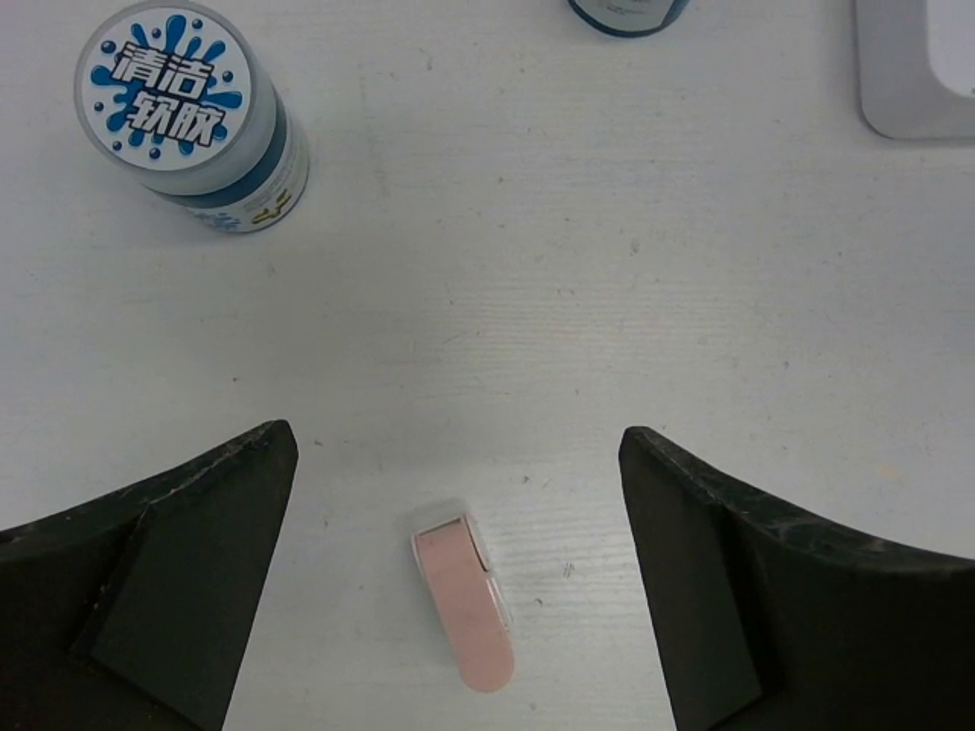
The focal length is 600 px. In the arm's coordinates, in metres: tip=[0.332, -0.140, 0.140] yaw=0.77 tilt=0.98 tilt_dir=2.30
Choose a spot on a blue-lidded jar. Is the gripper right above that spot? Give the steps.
Blue-lidded jar: pixel (177, 102)
Where the gripper would land: (447, 434)
Gap right in the picture ~ -0.095 m
Gap up in the picture ~ 0.115 m
Picture right, in the arm's axes = (cos(yaw), sin(yaw)) = (cos(0.77), sin(0.77)) = (0.718, 0.696)
Picture up, in the arm's axes = (-sin(yaw), cos(yaw)) = (-0.696, 0.718)
Move = gap right * picture right + gap up * picture up = -0.095 * (0.718, 0.696) + 0.115 * (-0.696, 0.718) = (-0.148, 0.016) m
New position = tip + move = (0.332, -0.140) + (-0.148, 0.016) = (0.184, -0.124) m
Distance to move = sqrt((-0.148)**2 + 0.016**2) = 0.149 m
Lined up (within 0.02 m)? 0.149 >= 0.02, so no
